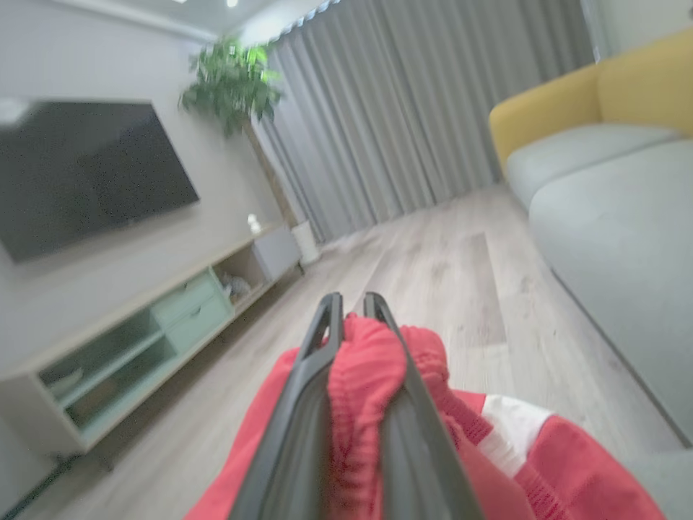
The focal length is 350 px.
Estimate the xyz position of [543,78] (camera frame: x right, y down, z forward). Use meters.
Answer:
(1.658, -1.533, 2.966)

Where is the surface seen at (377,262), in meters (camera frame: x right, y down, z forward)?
(0.223, 0.019, 2.499)

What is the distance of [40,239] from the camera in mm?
1582

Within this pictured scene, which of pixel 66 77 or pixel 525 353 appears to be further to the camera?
pixel 66 77

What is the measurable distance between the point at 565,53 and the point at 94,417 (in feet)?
13.02

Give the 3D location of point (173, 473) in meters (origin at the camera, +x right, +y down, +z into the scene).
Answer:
(-0.595, 0.735, 1.169)

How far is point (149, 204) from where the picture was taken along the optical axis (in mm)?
2156

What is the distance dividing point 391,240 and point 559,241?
1921 mm

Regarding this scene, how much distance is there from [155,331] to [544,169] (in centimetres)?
199.1

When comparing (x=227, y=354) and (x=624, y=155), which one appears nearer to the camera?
(x=624, y=155)

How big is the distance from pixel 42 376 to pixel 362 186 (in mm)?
2987

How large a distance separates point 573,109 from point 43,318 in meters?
3.17

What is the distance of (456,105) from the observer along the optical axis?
10.593ft

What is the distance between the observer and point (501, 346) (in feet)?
3.62

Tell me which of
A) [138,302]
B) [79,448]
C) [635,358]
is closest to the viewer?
[635,358]

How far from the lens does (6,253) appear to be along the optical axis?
1516 mm

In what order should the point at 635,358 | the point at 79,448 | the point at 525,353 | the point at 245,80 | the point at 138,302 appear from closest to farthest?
the point at 635,358 → the point at 525,353 → the point at 79,448 → the point at 138,302 → the point at 245,80

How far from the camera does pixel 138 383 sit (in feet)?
5.29

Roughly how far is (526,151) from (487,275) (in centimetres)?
97.5

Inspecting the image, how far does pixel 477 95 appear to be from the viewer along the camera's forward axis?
3.15 meters

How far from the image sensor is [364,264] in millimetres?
2602

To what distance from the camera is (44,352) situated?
4.765ft

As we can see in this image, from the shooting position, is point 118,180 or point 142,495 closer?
point 142,495
